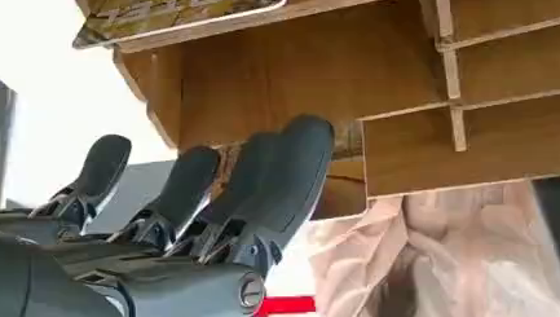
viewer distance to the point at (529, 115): 21.4 centimetres.
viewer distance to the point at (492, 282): 76.0 centimetres.
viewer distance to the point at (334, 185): 18.9 centimetres.
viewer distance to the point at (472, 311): 75.6 centimetres.
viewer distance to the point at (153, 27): 12.9 centimetres.
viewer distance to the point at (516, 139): 21.3 centimetres.
